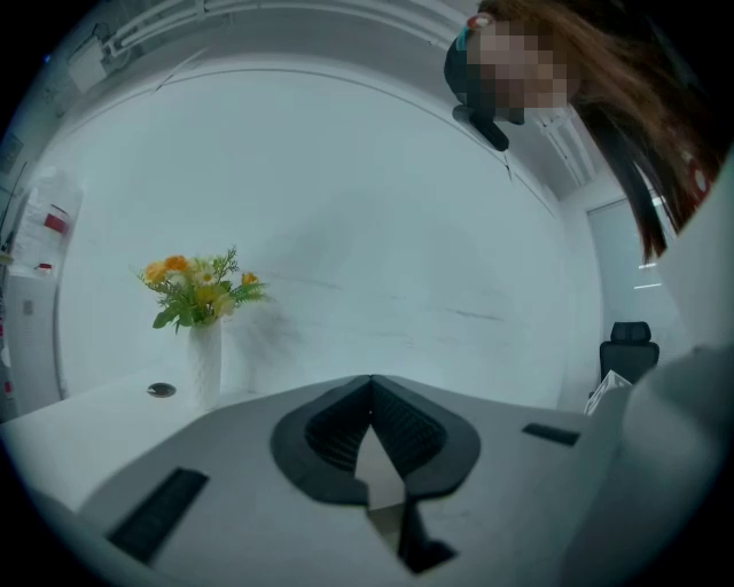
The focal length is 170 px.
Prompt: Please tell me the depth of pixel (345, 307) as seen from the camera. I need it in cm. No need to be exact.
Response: About 45 cm from the camera.

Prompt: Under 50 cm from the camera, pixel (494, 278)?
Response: no

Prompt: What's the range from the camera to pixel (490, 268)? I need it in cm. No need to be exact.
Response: I'd say 64 cm.

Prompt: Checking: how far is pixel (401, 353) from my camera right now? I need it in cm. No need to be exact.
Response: Pixel (401, 353) sits about 48 cm away.

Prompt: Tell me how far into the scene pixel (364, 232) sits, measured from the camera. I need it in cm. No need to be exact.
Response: Roughly 49 cm from the viewpoint.

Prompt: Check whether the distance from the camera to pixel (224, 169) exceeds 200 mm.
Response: yes

